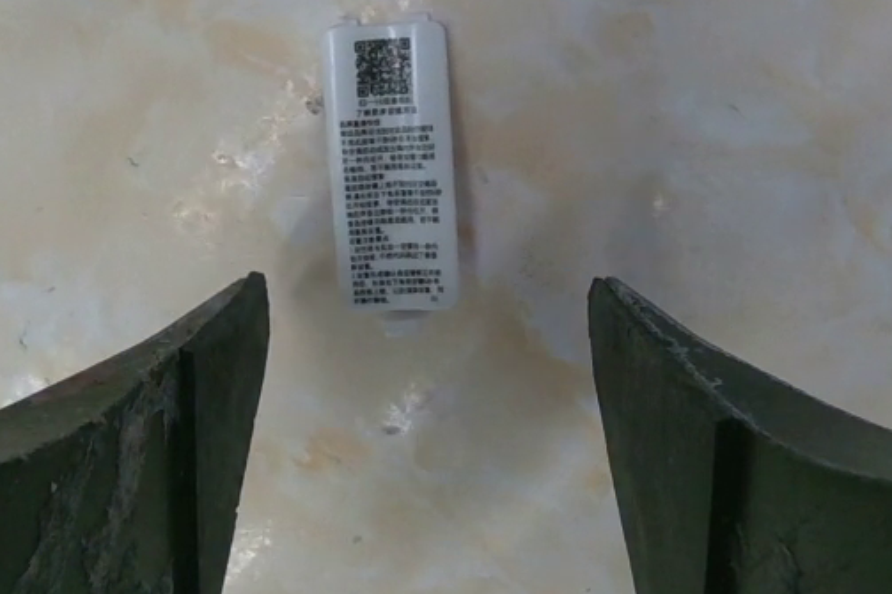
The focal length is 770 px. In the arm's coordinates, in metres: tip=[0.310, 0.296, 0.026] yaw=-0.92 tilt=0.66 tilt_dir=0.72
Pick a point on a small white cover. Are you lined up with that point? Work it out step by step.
Small white cover: at (389, 165)
Going straight down, the gripper lands at: (429, 284)
Offset right in the picture ~ -0.008 m
Offset up in the picture ~ 0.024 m
Picture right, in the arm's axes = (cos(yaw), sin(yaw)) = (cos(-0.92), sin(-0.92)) = (0.606, -0.796)
Picture up, in the arm's axes = (-sin(yaw), cos(yaw)) = (0.796, 0.606)
Move = offset right * picture right + offset up * picture up = -0.008 * (0.606, -0.796) + 0.024 * (0.796, 0.606) = (0.014, 0.021) m
Target = tip + move = (0.310, 0.296) + (0.014, 0.021) = (0.324, 0.317) m
Distance to move = sqrt(0.014**2 + 0.021**2) = 0.025 m
Lined up (within 0.02 m)? 0.025 >= 0.02, so no
